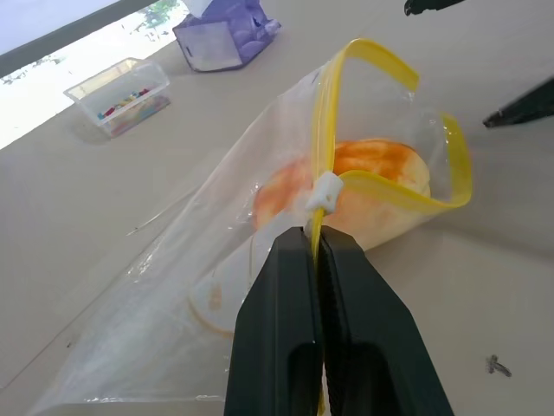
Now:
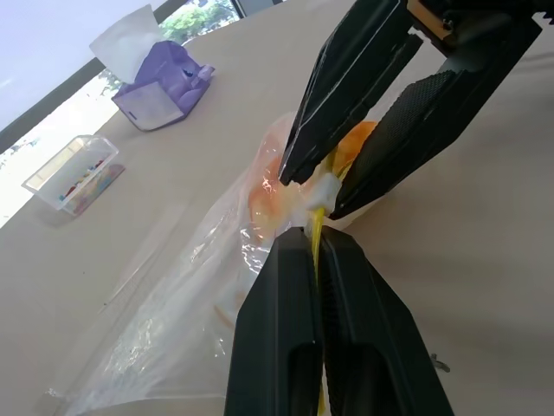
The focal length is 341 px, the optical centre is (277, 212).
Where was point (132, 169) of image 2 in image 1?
[177, 105]
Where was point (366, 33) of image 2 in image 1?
moved
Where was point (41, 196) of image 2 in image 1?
[83, 106]
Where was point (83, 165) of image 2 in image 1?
[127, 89]
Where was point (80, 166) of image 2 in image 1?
[124, 90]
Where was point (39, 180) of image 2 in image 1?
[81, 92]
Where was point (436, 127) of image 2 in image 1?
moved
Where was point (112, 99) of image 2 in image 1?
[173, 29]
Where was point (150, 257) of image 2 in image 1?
[190, 195]
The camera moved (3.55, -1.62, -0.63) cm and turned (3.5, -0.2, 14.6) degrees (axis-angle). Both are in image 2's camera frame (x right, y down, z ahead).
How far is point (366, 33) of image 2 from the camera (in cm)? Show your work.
Same point in image 1: it moved, so can't triangulate
Estimated depth ≈ 9.0 cm
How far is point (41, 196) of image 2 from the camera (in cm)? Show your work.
Same point in image 1: (83, 106)
Lens distortion: too large to triangulate
Estimated depth ≈ 38.9 cm
